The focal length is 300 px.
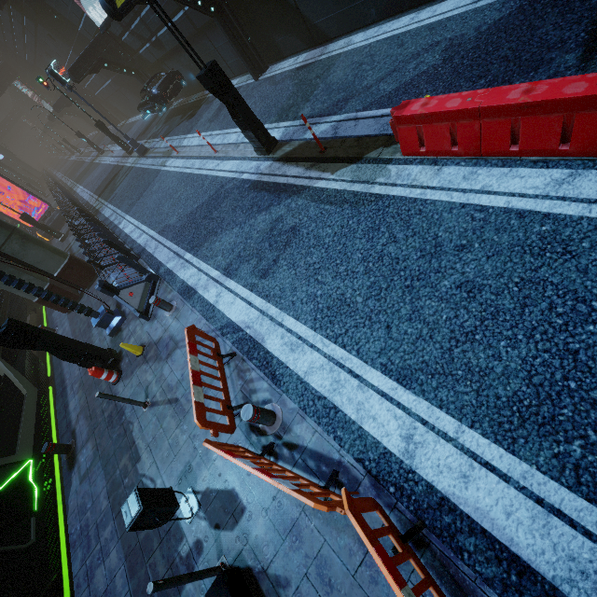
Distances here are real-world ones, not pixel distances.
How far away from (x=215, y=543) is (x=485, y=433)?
12.6 feet

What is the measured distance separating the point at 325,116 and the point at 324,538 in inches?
353

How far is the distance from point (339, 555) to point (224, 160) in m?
11.2

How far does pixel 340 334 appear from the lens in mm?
4609

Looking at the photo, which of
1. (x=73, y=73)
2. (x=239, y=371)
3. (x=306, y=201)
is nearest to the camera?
(x=239, y=371)

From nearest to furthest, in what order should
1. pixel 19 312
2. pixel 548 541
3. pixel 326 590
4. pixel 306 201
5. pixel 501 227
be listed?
pixel 548 541
pixel 326 590
pixel 501 227
pixel 306 201
pixel 19 312

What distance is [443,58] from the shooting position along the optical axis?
632 centimetres

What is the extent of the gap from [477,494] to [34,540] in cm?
837

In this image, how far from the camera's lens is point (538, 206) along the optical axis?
3.82 meters

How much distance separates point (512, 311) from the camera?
3449 millimetres

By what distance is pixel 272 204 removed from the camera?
7.45 m

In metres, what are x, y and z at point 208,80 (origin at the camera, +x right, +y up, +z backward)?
(-2.17, 5.24, -7.18)

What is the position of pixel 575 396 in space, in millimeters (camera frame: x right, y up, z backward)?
(2622, -933, -2830)

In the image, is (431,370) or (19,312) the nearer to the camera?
(431,370)

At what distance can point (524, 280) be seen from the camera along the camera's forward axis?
139 inches

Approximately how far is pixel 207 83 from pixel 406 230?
20.6ft

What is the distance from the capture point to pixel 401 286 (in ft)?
14.4

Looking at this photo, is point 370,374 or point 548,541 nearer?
point 548,541

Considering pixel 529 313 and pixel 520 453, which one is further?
pixel 529 313

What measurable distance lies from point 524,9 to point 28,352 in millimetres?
17538

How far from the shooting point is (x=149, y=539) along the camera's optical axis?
484cm

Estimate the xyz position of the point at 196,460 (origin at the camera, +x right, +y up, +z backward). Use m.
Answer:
(-1.73, -2.74, -5.05)

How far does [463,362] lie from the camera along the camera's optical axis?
11.5ft
